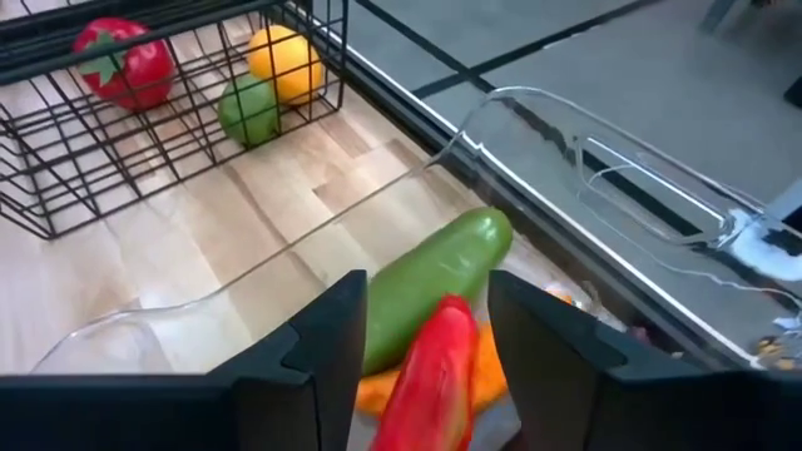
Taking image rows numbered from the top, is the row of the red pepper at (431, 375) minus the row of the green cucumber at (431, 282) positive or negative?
Positive
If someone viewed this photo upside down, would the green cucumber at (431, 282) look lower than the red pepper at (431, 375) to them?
Yes
